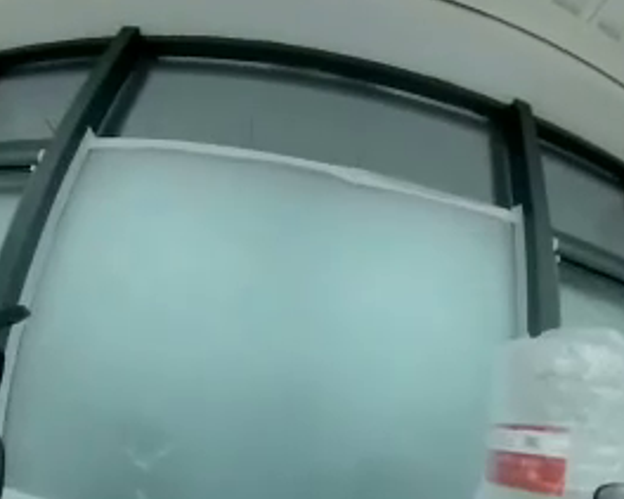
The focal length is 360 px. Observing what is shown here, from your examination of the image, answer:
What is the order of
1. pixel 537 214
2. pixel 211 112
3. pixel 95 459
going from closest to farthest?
1. pixel 95 459
2. pixel 537 214
3. pixel 211 112

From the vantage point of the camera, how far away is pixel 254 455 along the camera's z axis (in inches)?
33.32

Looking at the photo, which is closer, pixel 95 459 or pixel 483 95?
pixel 95 459

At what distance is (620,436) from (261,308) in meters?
0.91

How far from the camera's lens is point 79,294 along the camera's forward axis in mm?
1011

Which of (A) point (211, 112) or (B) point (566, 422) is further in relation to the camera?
(A) point (211, 112)

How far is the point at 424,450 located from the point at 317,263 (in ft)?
2.17

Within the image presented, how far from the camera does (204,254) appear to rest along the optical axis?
3.632 feet

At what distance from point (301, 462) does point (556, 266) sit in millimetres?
1094

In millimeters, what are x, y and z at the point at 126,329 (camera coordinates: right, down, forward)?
(-550, 209, 974)

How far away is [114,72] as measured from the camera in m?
1.39

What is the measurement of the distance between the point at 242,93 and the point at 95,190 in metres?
0.70

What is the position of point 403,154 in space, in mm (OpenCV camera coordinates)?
(355, -386, 1462)

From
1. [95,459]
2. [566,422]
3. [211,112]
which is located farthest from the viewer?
[211,112]

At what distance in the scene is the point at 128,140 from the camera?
1284 millimetres

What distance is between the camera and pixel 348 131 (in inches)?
58.41

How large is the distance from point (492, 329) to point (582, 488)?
788mm

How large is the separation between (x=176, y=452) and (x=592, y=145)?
7.282 feet

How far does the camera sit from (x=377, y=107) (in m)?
1.58

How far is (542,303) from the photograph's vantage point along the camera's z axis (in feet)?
3.49

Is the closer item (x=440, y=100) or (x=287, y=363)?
(x=287, y=363)

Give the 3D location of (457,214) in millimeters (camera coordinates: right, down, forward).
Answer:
(523, -147, 1295)

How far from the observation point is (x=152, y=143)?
1.28 m
